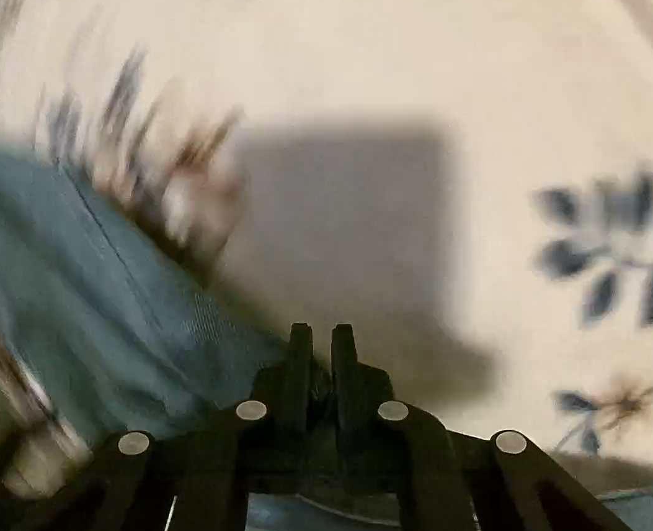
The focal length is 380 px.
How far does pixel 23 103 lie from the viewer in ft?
0.876

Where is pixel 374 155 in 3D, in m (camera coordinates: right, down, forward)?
(0.022, -0.049, 0.165)

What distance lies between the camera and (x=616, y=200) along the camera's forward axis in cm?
13.0

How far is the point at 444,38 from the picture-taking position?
14.2cm

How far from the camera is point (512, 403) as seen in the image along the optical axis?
0.539ft

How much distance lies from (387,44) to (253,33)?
0.242ft

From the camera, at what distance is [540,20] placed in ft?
0.407

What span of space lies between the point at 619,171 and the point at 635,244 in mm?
33

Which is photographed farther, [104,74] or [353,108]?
[104,74]

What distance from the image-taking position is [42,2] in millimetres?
241

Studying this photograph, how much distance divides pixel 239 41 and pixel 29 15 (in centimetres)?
32.3

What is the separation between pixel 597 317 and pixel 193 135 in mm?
229

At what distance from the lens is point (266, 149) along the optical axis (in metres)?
0.183

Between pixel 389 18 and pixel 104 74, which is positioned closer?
pixel 389 18

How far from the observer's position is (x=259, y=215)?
192mm

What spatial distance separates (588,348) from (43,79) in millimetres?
450

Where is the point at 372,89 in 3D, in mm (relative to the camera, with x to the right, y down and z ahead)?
(21, -79, 159)

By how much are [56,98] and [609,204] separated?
39.1 centimetres

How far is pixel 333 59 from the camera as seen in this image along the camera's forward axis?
16.2cm

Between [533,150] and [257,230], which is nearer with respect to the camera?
[533,150]

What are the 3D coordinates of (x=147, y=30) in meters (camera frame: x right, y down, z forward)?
(-0.120, -0.154, 0.198)
